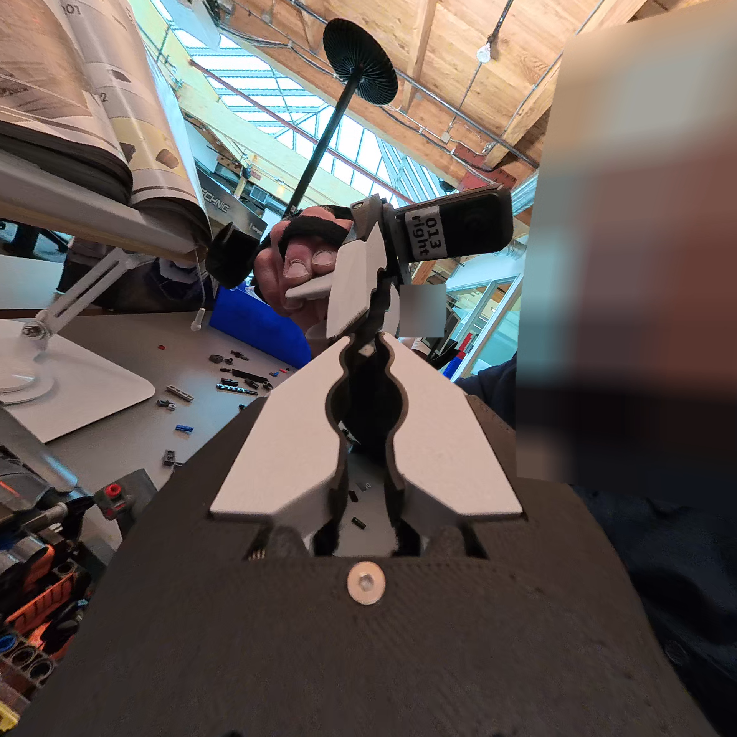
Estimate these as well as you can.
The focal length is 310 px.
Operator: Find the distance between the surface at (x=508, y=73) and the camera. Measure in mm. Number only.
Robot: 2932
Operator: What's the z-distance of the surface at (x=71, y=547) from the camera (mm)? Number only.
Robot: 165
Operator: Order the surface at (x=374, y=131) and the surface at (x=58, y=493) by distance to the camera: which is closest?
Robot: surface at (x=58, y=493)
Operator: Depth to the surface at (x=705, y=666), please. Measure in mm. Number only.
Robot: 199
